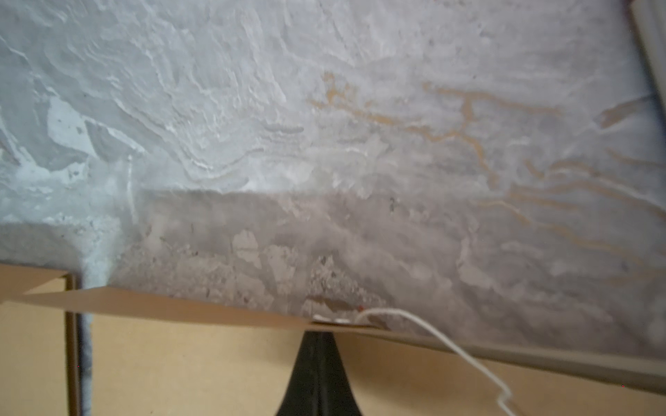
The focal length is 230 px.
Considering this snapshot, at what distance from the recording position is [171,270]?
0.105m

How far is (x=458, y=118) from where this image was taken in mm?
85

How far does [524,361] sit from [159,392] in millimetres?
150

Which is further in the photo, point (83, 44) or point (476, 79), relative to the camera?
point (83, 44)

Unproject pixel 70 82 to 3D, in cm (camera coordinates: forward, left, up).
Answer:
(11.3, 12.2, 5.6)

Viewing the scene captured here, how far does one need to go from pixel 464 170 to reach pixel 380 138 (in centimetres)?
3.2

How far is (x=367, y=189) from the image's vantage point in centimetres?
9.1

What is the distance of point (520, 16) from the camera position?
0.267 ft

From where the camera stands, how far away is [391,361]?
9.0cm

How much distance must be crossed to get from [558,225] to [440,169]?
0.043 meters

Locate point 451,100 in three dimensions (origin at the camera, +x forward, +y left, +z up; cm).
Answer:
(8.5, -4.9, 3.6)

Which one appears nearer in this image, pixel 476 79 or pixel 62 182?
pixel 476 79

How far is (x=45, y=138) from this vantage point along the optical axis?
116 millimetres

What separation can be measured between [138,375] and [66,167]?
100mm

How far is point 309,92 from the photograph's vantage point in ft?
0.308

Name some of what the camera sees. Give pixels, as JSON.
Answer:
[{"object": "thin white string", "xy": [451, 346]}]

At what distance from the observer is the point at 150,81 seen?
0.106 meters
